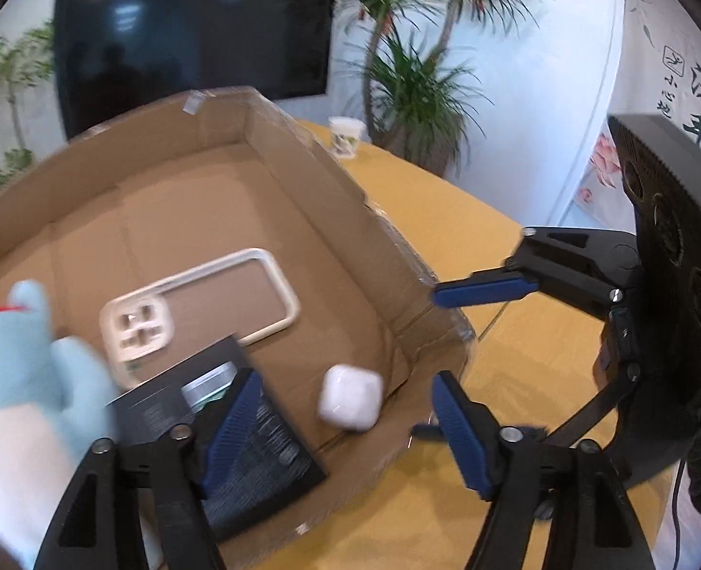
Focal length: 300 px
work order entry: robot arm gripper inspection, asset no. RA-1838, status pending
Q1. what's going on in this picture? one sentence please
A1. a robot gripper with blue-padded fingers is over a cardboard box holding a few items, with a yellowish table, potted plants and a dark screen behind it.

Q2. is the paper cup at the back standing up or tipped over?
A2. standing upright

Q3. is the white earbud case near column 351, row 398 more distant from the lens than the paper cup near column 347, row 137
A3. no

Q4. Of the two, the point near column 509, row 355 and the black carton near column 269, row 456, which is closest to the camera?
A4. black carton

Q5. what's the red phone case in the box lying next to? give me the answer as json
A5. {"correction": "the phone case is white, not red", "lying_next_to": "a flat black box"}

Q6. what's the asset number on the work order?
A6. RA-1838

